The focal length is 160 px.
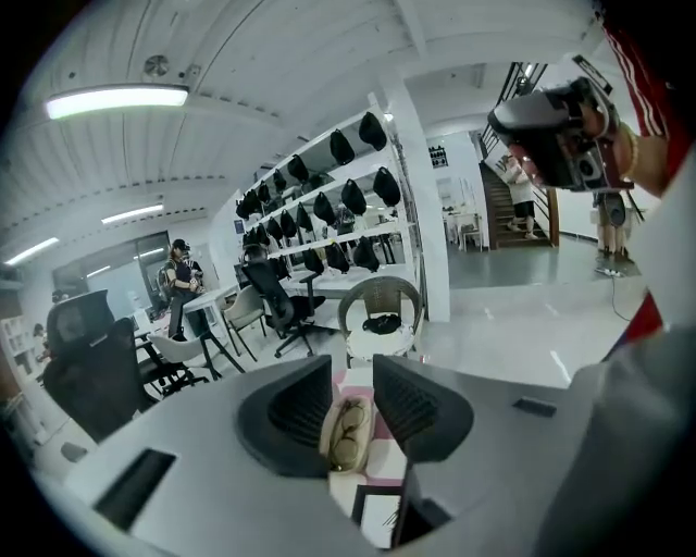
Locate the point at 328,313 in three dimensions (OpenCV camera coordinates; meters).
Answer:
(-0.278, 0.456, 1.939)

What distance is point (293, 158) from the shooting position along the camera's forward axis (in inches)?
47.22

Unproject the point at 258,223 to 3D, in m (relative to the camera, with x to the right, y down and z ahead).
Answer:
(-1.091, -0.614, 1.711)

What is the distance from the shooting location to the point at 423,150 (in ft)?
3.831

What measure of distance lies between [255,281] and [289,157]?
3.924ft

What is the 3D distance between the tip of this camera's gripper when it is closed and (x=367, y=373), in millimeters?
371

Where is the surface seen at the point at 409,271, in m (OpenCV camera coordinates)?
(0.401, -0.033, 1.110)

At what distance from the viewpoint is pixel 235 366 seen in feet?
3.686

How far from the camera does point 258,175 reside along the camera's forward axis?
17.137ft

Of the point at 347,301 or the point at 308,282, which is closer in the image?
the point at 347,301

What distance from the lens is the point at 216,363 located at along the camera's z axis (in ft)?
4.895

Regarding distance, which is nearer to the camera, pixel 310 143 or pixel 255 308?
pixel 310 143

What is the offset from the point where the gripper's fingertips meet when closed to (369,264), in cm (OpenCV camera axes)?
(11.6, -13.5, 106.4)

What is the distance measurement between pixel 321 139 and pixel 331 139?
168 millimetres

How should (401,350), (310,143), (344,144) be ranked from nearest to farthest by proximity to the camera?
(401,350)
(344,144)
(310,143)

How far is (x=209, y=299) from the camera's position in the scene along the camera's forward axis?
151.6 cm

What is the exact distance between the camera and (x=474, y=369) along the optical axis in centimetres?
91.1

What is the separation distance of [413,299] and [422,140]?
1.379m

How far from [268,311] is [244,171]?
3010 millimetres

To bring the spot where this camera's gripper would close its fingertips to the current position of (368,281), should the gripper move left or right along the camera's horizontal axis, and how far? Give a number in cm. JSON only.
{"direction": "right", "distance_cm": 11.2}

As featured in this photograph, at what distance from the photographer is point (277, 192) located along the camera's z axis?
139.5cm

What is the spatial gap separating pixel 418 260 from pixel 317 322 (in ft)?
4.179

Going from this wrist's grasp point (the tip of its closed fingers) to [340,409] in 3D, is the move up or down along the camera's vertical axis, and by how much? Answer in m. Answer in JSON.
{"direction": "down", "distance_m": 0.229}

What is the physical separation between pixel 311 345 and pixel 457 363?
137.8 cm

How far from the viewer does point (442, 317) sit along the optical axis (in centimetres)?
152.4

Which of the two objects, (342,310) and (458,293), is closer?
(342,310)

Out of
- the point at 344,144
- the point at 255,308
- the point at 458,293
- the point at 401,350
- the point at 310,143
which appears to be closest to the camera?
the point at 401,350
